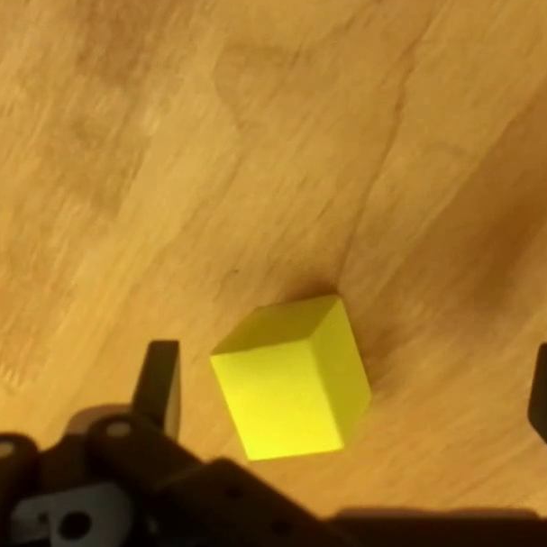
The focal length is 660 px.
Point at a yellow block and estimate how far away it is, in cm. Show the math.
Location: (292, 379)
Endpoints: (269, 305), (314, 454)
Size in pixels = sqrt((314 - 269)**2 + (454 - 305)**2) = 156 px
Physical size ~ 4.3 cm
Depth = focal length * physical size / size in pixels = 660 * 4.3 / 156 = 18.2 cm
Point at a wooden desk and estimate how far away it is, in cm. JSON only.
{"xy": [158, 141], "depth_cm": 18.7}
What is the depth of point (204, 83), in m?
0.177
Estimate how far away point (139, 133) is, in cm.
18.7
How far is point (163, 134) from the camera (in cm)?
18.6
